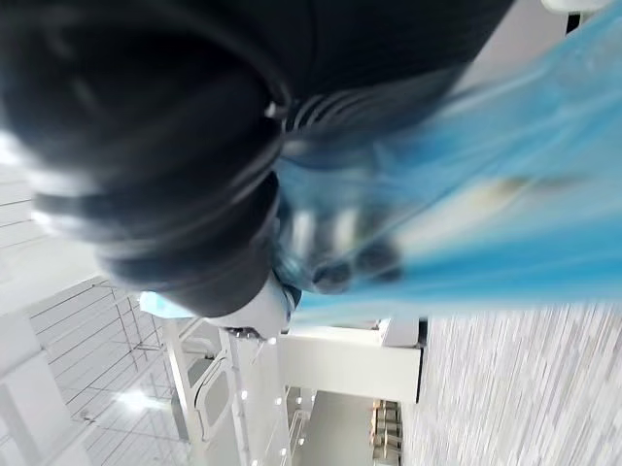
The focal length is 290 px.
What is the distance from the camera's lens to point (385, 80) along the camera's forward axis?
0.275ft

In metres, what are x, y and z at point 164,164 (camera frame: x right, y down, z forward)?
(-0.021, -0.012, 0.046)

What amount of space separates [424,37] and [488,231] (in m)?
0.063

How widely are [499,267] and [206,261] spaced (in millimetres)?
106

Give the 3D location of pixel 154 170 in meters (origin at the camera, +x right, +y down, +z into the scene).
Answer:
(-0.023, -0.012, 0.046)

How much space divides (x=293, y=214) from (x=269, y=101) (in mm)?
45

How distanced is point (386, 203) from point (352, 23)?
52 millimetres

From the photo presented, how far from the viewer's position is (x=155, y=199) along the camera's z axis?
0.048 m

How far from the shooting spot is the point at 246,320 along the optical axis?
0.277ft

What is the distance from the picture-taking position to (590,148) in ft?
0.260

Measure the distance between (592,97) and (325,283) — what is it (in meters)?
0.103

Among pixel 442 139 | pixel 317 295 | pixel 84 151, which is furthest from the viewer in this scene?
pixel 317 295

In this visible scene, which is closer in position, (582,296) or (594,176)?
(594,176)

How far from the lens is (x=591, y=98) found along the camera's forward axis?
3.46 inches

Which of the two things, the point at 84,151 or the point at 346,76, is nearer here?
the point at 84,151

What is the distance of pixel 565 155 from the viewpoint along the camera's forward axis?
0.079 m

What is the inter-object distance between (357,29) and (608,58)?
7.8cm

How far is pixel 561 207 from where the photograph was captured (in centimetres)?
8.8

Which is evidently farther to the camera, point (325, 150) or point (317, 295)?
point (317, 295)

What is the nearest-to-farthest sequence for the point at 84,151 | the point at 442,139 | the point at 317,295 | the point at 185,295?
the point at 84,151 → the point at 185,295 → the point at 442,139 → the point at 317,295

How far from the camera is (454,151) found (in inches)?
3.66

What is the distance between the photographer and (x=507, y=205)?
93mm

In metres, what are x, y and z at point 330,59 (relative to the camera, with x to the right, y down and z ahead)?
(0.007, -0.046, 0.074)
